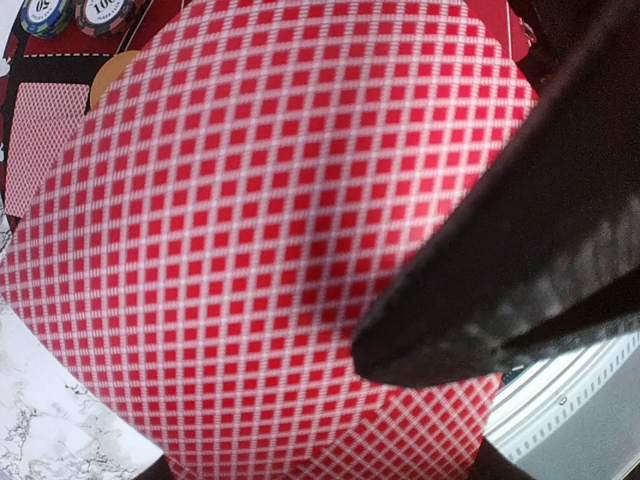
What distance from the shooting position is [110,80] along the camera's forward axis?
14.8cm

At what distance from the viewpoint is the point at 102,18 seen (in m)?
0.127

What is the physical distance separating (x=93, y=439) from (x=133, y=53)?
11.58 inches

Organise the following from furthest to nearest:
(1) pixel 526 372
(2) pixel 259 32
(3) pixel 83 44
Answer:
(1) pixel 526 372, (3) pixel 83 44, (2) pixel 259 32

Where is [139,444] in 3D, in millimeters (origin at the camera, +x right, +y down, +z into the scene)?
(-152, 161, 214)

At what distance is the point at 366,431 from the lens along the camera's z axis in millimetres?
53

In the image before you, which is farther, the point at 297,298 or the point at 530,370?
the point at 530,370

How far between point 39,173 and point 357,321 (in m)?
0.221

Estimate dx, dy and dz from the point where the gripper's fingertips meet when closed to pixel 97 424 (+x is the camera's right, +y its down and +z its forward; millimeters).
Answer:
(-187, 92, 112)

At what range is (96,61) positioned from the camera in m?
0.147

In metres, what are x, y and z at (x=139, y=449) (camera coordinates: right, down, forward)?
(-0.154, 0.167, 0.215)

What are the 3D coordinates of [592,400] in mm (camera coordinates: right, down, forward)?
(302, 174, 273)

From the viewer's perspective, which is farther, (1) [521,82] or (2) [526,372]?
(2) [526,372]

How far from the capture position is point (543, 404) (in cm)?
25.7

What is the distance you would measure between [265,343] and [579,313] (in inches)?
1.67

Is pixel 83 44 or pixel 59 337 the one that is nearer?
pixel 59 337

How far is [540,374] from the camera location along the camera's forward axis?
0.246 m

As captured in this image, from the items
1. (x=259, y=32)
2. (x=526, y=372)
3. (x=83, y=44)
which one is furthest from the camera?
(x=526, y=372)

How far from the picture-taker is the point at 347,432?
53 mm

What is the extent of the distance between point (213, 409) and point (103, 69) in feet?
0.633

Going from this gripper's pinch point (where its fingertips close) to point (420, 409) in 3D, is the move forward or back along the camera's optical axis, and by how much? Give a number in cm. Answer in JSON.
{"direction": "back", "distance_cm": 4.1}

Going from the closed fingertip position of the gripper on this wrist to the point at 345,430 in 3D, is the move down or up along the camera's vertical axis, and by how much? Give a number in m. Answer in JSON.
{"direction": "up", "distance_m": 0.021}

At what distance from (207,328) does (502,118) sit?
55 millimetres

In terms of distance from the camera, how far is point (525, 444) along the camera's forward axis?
0.886 ft

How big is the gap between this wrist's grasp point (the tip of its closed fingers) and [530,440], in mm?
315

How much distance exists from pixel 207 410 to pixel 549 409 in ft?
1.146

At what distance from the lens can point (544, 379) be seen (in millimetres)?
248
